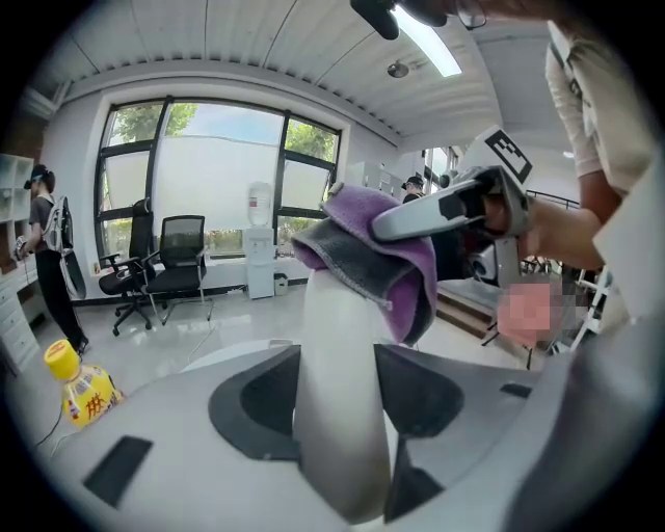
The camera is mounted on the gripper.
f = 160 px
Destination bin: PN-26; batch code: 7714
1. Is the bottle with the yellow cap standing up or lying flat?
It is standing up, with a slight tilt in this view.
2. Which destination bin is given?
PN-26
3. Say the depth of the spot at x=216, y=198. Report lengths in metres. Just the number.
1.71
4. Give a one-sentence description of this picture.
A fisheye view of a bright indoor workspace shows a gripper-like tool holding a piece of fabric, with chairs, a water dispenser and large windows behind.
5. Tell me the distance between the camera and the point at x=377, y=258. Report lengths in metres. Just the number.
0.14
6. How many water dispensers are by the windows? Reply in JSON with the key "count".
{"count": 1}
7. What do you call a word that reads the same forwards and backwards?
A palindrome
